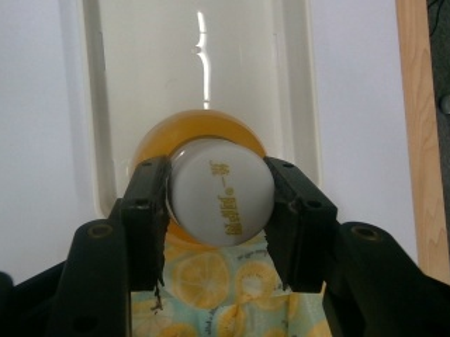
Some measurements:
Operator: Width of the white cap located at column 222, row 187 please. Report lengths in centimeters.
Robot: 3.0
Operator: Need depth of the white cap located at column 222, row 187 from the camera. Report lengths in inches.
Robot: 3.5
